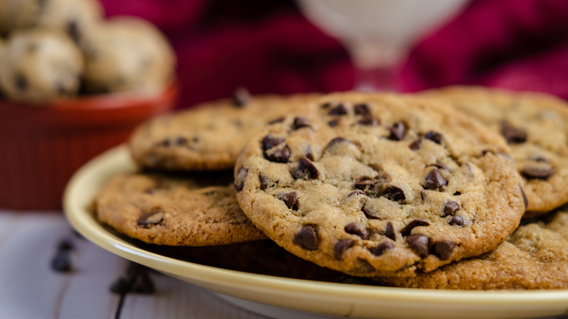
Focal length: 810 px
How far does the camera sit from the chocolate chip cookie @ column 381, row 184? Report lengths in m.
Its depth is about 0.239 m.

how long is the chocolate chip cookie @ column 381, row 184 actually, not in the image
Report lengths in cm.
8.4 cm or so.

